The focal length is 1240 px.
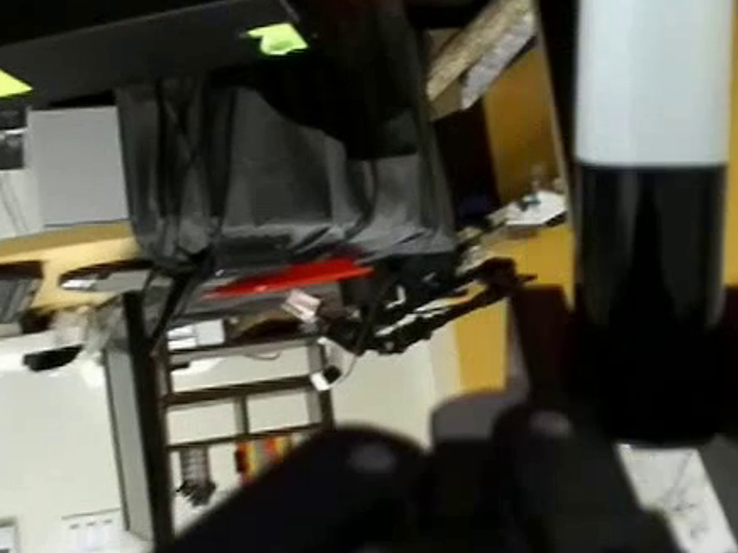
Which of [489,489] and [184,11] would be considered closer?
[489,489]

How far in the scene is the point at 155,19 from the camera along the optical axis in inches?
60.92

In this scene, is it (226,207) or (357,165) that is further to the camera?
(357,165)

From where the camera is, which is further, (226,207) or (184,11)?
(226,207)

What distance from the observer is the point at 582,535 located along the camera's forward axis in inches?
3.99

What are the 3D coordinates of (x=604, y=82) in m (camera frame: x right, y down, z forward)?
(0.029, -0.024, 0.149)

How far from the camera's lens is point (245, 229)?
1735mm

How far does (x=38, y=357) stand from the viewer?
229.3 centimetres

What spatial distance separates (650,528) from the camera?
0.103 metres

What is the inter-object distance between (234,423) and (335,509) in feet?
9.297

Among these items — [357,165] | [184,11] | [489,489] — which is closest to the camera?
[489,489]

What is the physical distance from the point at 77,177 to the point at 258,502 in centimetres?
327.6

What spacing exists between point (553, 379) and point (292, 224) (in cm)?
164.5

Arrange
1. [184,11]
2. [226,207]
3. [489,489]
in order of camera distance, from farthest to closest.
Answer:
[226,207] > [184,11] > [489,489]

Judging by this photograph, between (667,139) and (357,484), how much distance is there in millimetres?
60

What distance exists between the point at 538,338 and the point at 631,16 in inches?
1.60

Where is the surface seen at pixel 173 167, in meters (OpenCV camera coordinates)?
(-0.280, -0.158, 1.795)

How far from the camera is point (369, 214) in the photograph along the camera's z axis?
1887 mm

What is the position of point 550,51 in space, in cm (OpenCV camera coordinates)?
(46.0, -57.0, 312.0)

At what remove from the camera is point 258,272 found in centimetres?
191.8

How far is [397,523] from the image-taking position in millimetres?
115

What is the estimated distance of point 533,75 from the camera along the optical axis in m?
3.538
